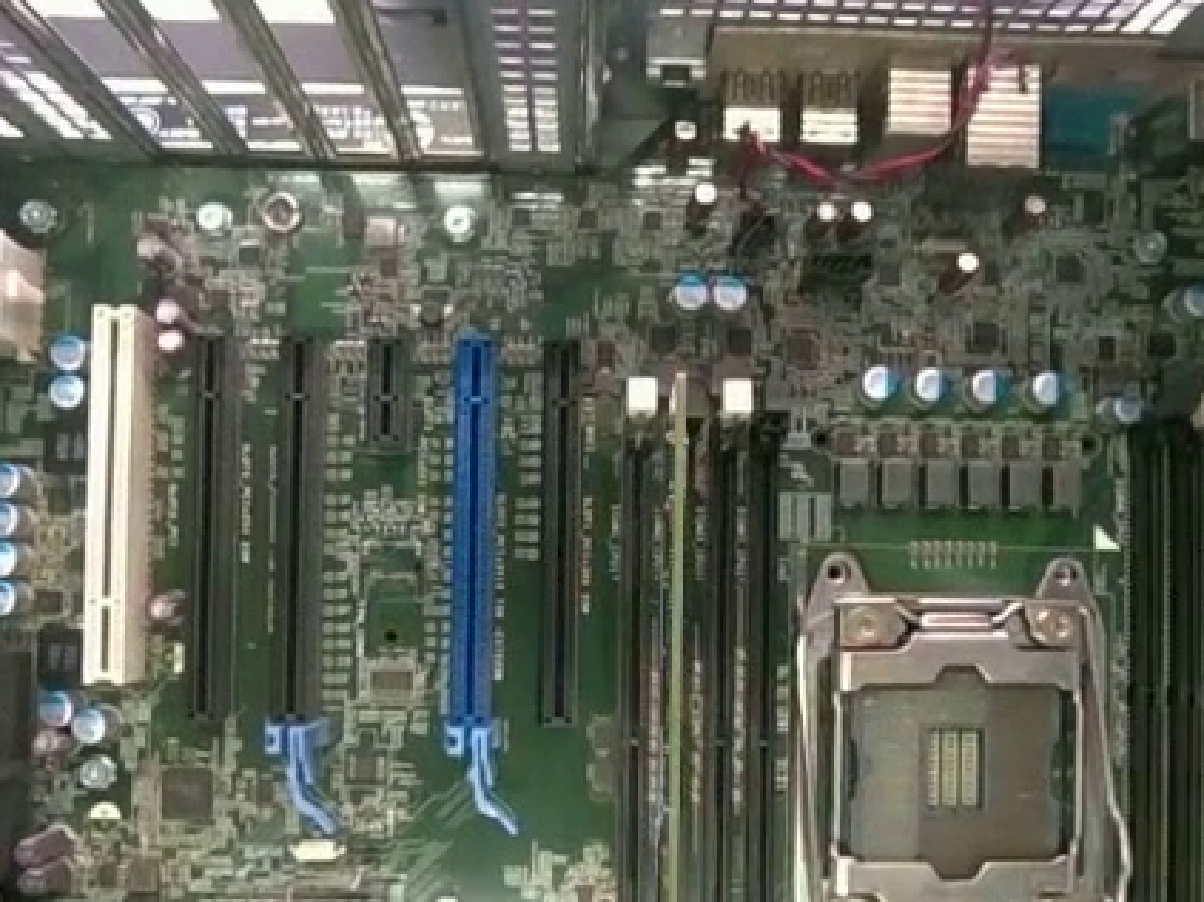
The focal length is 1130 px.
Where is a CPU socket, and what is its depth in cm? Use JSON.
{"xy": [954, 798], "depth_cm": 26.8}
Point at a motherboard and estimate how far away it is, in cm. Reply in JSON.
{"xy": [513, 570], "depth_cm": 26.8}
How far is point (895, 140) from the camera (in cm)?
25.1
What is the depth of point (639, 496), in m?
0.269
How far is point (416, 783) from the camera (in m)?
0.266
